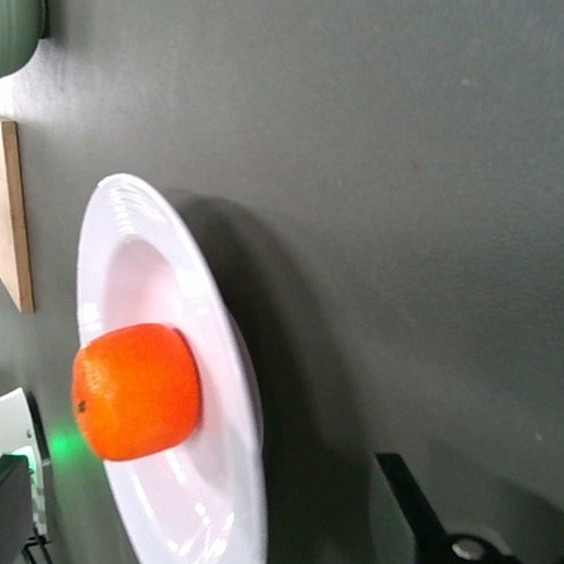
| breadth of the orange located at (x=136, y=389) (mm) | 63 |
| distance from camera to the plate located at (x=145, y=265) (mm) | 303 |
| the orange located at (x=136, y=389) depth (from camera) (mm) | 270 |
